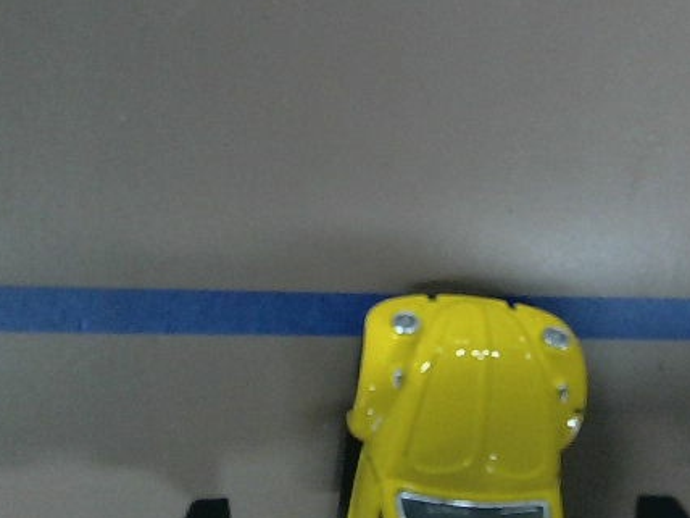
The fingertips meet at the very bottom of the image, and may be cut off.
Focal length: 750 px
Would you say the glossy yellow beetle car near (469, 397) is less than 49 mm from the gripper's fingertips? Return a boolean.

True

